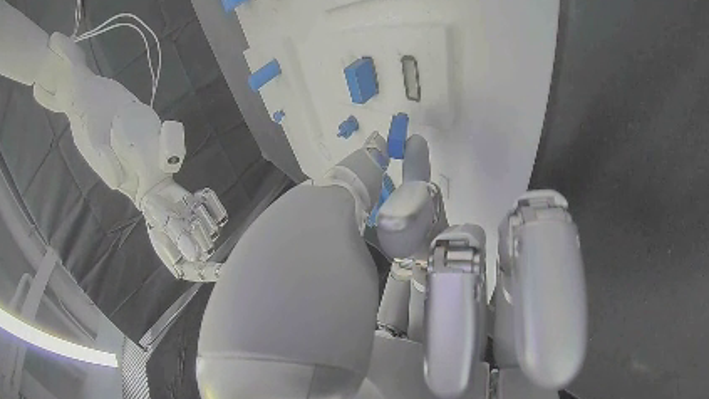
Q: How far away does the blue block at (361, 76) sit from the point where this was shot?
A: Approx. 13.9 cm
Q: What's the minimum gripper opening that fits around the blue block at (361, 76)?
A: Approx. 2.0 cm
